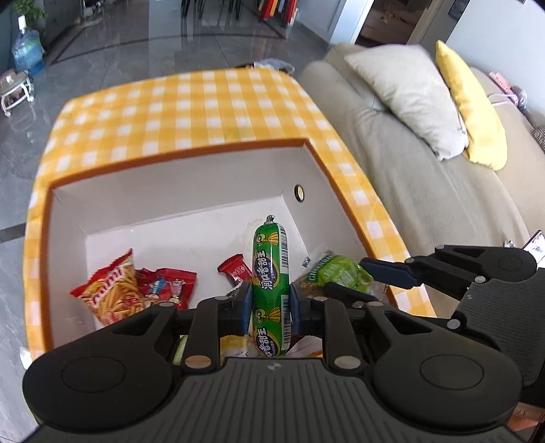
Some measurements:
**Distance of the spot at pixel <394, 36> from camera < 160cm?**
No.

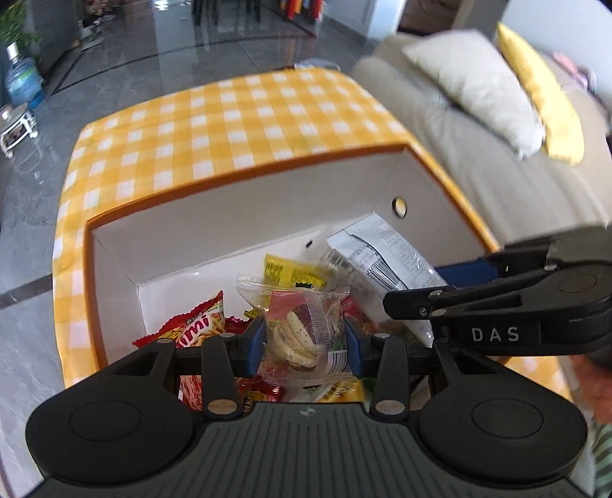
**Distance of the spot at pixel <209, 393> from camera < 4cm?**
No.

